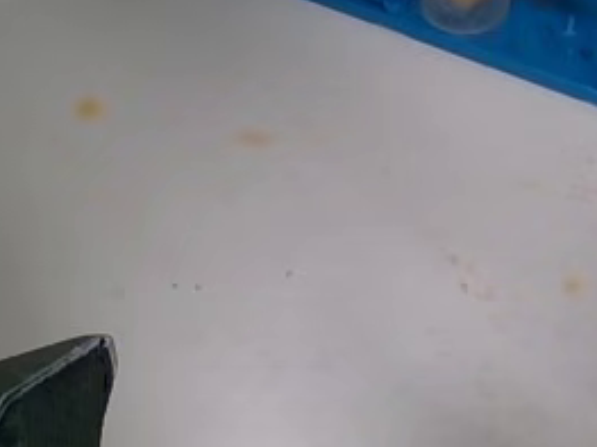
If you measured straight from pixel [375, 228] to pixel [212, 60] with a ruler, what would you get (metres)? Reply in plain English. Around 0.084m.
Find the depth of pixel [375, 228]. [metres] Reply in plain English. Around 0.252m.
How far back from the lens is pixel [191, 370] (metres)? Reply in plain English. 0.230m from the camera.
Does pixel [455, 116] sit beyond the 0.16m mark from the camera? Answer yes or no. yes
